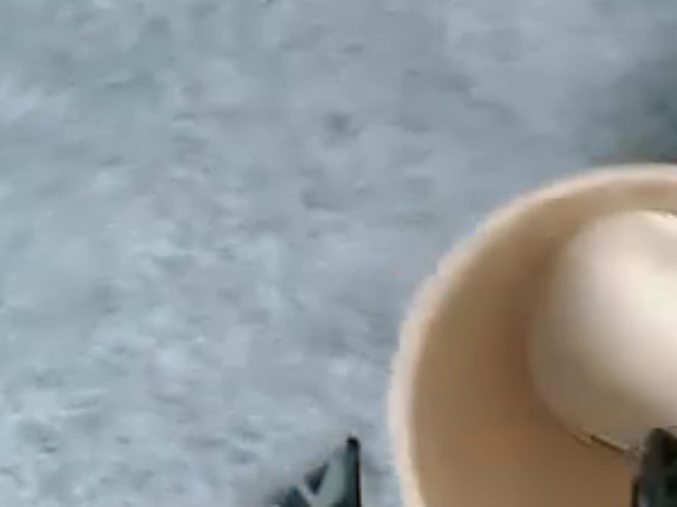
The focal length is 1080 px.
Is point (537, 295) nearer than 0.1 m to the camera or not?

No.

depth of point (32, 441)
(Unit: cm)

25.5 cm from the camera.

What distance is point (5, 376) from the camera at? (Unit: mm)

255 mm.

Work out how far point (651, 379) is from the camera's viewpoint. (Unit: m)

It's about 0.219 m away.

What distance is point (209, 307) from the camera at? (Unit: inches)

9.6 in, roughly.

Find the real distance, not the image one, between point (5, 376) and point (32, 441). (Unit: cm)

My estimate is 1.6 cm.

